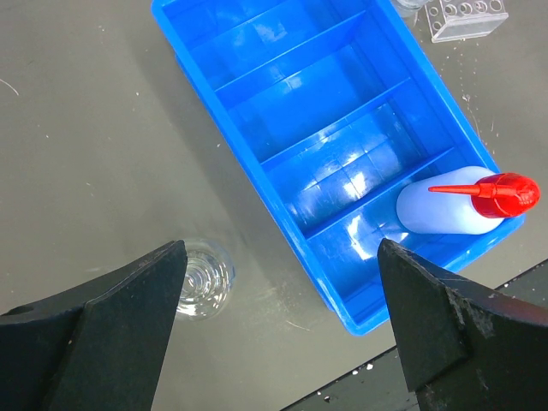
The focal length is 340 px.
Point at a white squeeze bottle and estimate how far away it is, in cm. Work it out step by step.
Pixel: (432, 213)
Edges: (468, 167), (468, 234)
Size in pixels = 234 − 167 = 67 px
Actual size ≈ 5.7 cm
Depth = focal length × actual size / size in pixels = 340 × 5.7 / 67 = 28.9 cm
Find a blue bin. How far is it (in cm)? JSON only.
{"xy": [334, 111], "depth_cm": 38.3}
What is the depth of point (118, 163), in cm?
36.0
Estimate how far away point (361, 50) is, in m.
0.377
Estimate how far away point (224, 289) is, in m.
0.318
